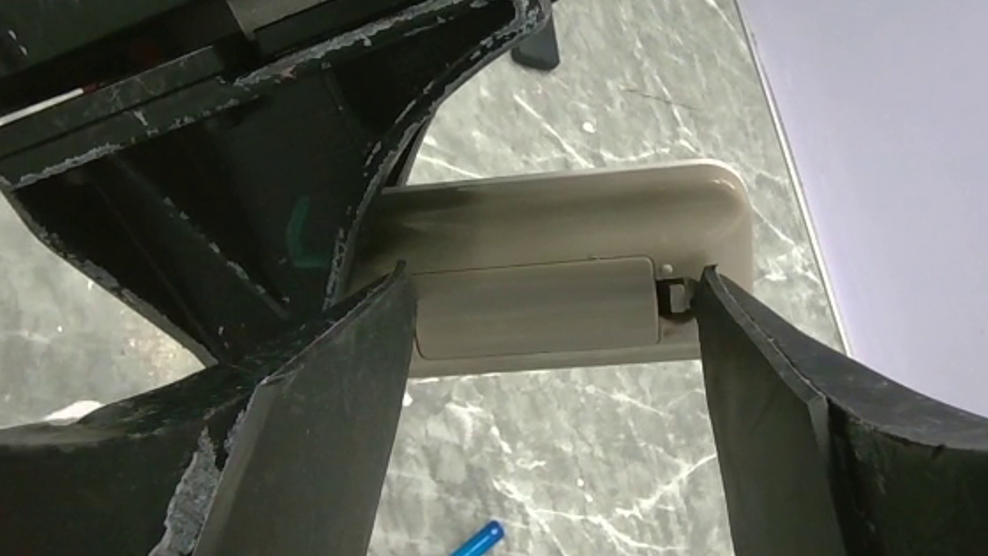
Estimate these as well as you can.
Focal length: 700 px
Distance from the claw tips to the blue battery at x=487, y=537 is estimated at 256 millimeters.
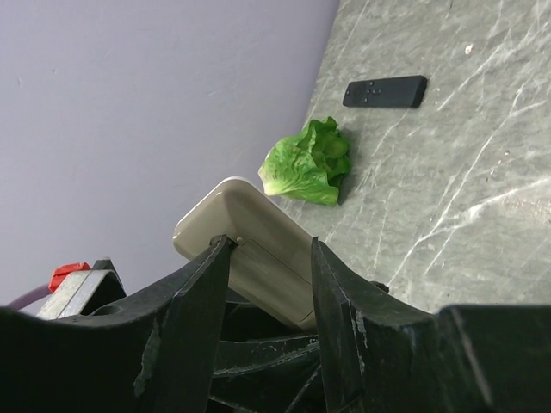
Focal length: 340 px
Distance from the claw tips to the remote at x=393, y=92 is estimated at 363 millimeters.
